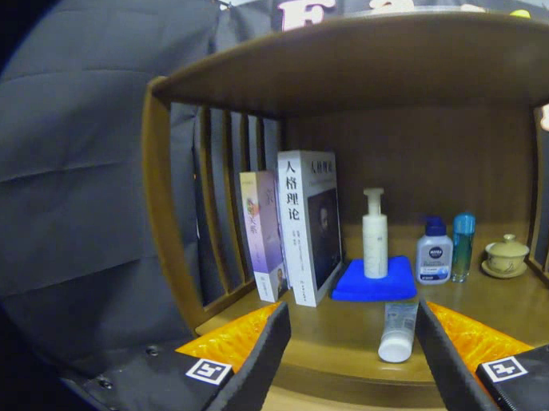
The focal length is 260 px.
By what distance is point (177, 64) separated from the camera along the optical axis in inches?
33.59

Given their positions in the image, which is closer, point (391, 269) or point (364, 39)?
point (364, 39)

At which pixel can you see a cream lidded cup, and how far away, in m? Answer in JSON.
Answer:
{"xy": [507, 255], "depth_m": 0.292}

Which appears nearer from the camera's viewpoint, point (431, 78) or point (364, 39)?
point (364, 39)

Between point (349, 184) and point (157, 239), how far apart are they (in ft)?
1.24

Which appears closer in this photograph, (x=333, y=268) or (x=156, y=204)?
(x=156, y=204)

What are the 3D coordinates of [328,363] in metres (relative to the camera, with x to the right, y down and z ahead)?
(0.045, 0.207, 0.243)

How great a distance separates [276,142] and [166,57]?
2.409 feet

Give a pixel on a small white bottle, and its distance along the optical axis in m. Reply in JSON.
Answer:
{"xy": [433, 250], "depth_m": 0.350}

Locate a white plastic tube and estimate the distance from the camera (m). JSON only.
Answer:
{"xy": [398, 333], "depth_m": 0.225}

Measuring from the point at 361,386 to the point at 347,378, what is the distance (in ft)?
0.06

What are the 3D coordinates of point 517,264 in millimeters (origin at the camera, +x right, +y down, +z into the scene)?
(390, 121, 284)

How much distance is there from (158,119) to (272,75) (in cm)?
15.6

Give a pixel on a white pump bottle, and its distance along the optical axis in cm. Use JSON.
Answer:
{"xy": [375, 232], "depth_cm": 40.1}

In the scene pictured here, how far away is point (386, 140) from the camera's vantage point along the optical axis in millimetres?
461

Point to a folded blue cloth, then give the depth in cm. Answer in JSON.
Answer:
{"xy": [371, 286], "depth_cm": 37.0}

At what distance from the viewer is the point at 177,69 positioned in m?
0.85

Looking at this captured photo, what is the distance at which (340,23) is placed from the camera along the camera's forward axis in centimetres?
16.2

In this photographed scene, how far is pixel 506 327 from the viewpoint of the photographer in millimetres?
197

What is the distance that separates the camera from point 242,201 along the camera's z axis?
39.3 centimetres

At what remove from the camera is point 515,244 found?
29.8 cm

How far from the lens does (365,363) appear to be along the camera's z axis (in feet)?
0.75

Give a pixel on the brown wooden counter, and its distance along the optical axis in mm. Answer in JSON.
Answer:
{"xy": [518, 306], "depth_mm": 224}
